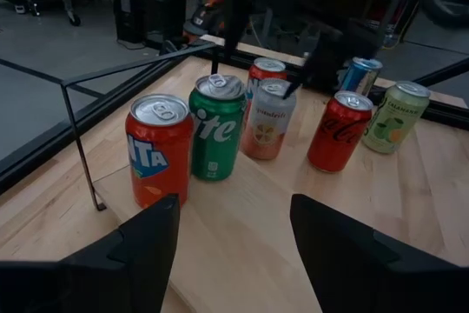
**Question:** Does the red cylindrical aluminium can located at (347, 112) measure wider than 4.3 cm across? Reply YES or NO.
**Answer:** YES

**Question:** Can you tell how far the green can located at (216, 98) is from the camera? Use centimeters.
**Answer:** Roughly 29.3 cm

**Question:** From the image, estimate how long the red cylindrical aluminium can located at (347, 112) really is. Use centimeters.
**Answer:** Roughly 13.1 cm

